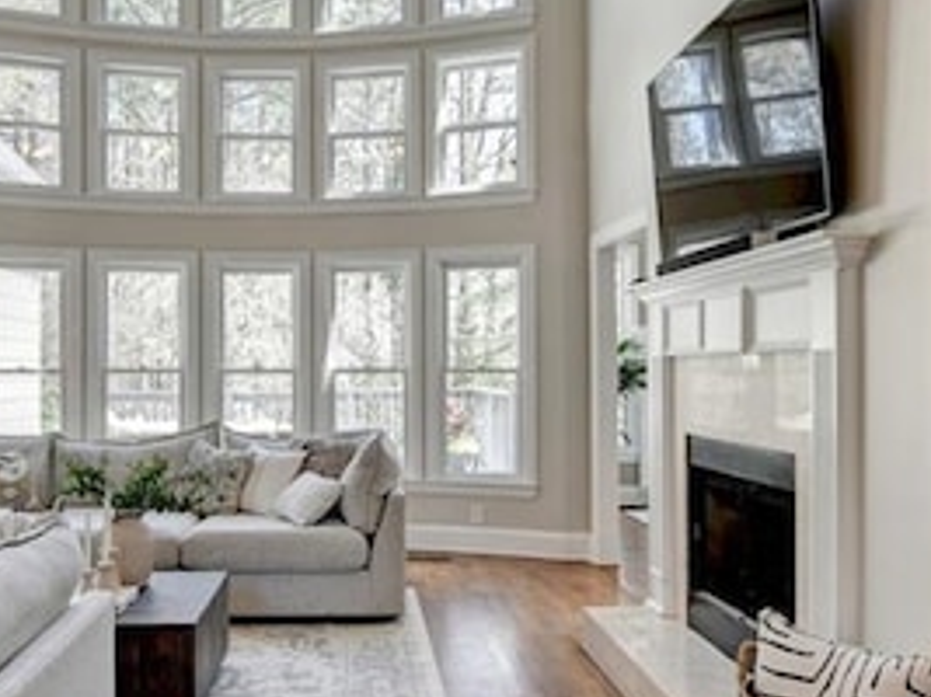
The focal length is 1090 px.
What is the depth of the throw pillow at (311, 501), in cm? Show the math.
Edge pixels: (276, 499), (340, 498)
Actual size ≈ 33.5 cm
Size in the image = sqrt((340 - 276)^2 + (499 - 498)^2) = 64 px
Depth = focal length * actual size / size in the image = 1090 * 33.5 / 64 = 570.5 cm
